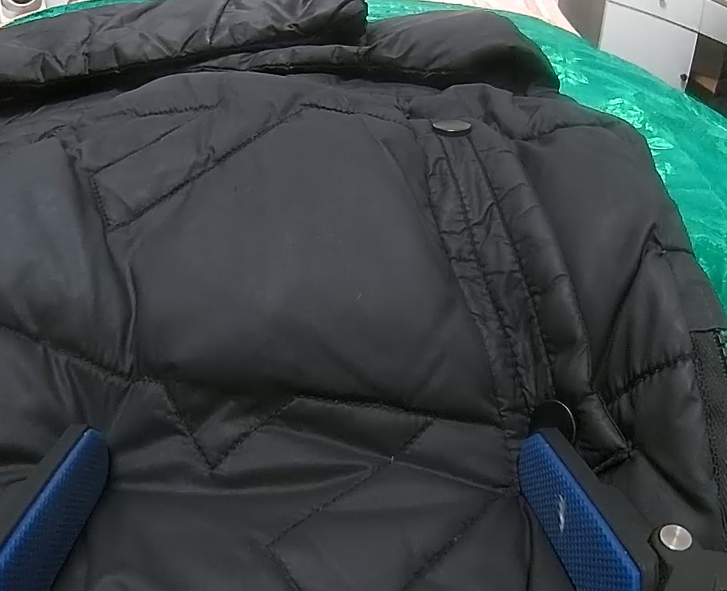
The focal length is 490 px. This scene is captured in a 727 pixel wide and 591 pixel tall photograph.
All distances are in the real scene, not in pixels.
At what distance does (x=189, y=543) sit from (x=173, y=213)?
0.086m

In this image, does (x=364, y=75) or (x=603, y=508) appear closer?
(x=603, y=508)

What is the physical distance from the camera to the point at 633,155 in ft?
0.467

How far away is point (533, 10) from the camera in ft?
3.765

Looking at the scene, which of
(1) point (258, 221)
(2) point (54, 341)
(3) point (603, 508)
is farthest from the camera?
(1) point (258, 221)

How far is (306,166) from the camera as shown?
140mm

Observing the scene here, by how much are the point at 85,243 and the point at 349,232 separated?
0.231ft

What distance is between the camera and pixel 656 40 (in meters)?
1.289

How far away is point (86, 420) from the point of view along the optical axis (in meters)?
0.095

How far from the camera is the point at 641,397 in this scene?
10.1 centimetres

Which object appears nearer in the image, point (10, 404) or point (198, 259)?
point (10, 404)

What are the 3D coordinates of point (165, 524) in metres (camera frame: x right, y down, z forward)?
(-0.039, 0.047, 0.085)

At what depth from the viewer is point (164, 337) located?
0.102m

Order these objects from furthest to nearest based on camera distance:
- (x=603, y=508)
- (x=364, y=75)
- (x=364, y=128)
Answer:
(x=364, y=75)
(x=364, y=128)
(x=603, y=508)

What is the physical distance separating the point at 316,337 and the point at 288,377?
0.011 m

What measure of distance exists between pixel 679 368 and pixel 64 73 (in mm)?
334

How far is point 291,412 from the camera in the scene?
0.104 m

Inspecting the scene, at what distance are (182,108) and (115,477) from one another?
13.1 cm

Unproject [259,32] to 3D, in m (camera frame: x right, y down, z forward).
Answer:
(-0.058, -0.155, 0.251)

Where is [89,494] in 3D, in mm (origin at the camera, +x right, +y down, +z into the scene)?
(-55, 42, 82)

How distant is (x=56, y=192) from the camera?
0.404ft

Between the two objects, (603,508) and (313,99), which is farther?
(313,99)

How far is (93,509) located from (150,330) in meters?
0.043
